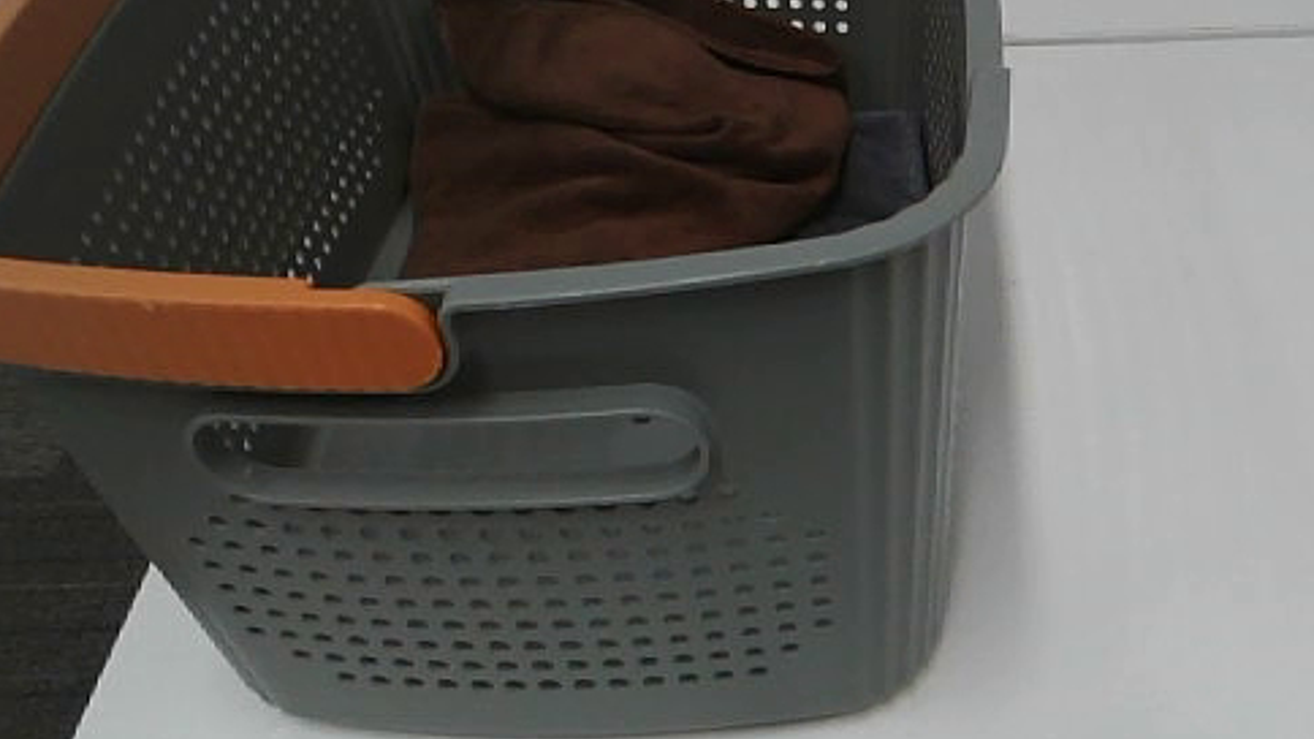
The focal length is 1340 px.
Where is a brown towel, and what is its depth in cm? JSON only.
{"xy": [623, 129], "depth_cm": 51.8}
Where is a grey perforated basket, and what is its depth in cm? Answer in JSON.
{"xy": [568, 520], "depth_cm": 32.1}
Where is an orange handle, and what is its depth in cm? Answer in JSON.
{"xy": [204, 319], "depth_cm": 26.1}
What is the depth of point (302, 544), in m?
0.334
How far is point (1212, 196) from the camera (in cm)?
56.4
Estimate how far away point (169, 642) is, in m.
0.450
